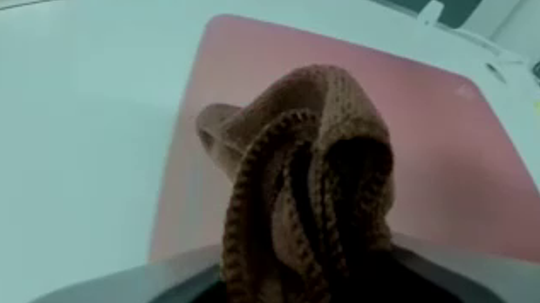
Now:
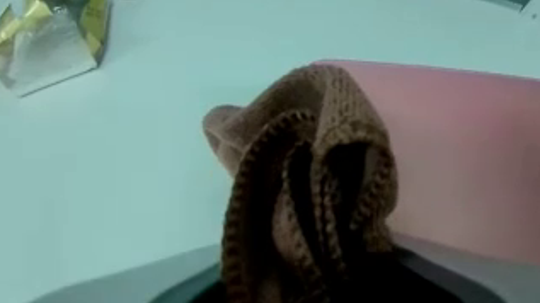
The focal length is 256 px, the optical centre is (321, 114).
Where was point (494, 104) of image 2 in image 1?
[358, 63]
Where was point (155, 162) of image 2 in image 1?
[96, 53]
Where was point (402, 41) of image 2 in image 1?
[296, 15]
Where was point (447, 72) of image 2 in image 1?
[325, 38]
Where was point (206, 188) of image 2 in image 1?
[127, 70]
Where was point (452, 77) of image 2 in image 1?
[328, 42]
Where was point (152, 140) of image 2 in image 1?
[97, 42]
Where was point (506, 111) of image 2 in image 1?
[368, 69]
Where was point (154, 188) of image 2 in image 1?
[91, 66]
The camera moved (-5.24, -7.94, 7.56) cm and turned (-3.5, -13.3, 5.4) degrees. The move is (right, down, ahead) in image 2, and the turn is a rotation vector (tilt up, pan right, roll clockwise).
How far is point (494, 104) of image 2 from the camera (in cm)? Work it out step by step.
Match in image 1: (358, 63)
Lens distortion: too large to triangulate
Estimated depth ≈ 21.3 cm
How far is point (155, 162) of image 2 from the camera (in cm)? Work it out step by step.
Match in image 1: (96, 53)
Lens distortion: too large to triangulate
Estimated depth ≈ 14.3 cm
